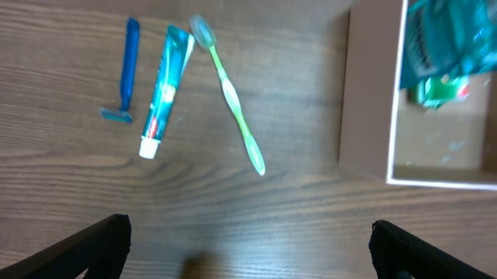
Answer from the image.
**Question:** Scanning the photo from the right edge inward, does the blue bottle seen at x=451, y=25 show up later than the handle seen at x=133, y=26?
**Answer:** no

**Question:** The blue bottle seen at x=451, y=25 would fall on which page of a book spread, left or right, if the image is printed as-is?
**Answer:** right

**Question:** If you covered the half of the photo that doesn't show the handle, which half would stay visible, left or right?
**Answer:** left

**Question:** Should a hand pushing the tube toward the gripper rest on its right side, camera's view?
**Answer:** no

